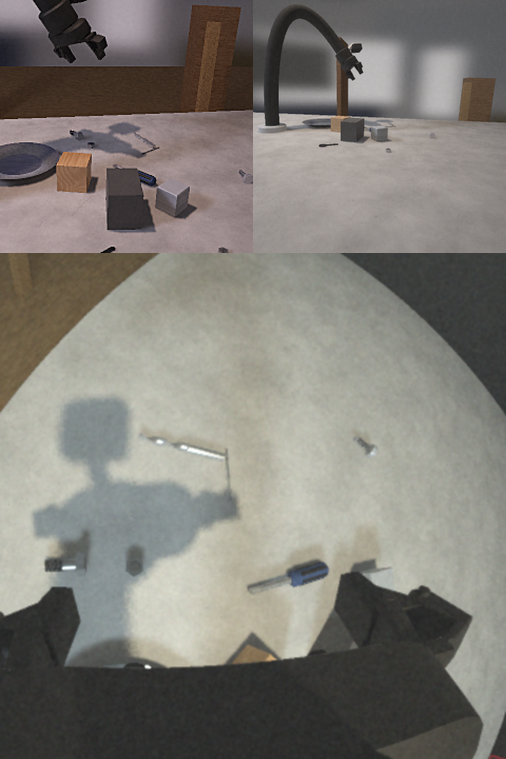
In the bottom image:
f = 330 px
Q: What's the depth to the surface at (356, 356)? Reply in plain English.
A: Estimated at 49.4 centimeters.
Q: Guess how far the nut seen at (140, 564) is from the lens. Reply in plain English.
A: Approximately 27.8 centimeters.
Q: Guess how far the surface at (213, 325) is from the lens. Reply in plain English.
A: It's 39.1 centimeters away.
Q: Which object has the greater depth, the screwdriver seen at (296, 577) or the bolt seen at (68, 564)? Reply in plain English.
A: The screwdriver, by depth.
Q: So how far is the screwdriver seen at (296, 577) from the nut seen at (140, 564)? Reply in plain English.
A: 15.7 centimeters
Q: Which has the larger depth value, the surface at (430, 264) or the surface at (40, 561)? Reply in plain English.
A: The more distant is the surface at (430, 264).
Q: dist the bolt seen at (68, 564) to the surface at (120, 610)? Reply in plain English.
A: About 6.4 centimeters apart.
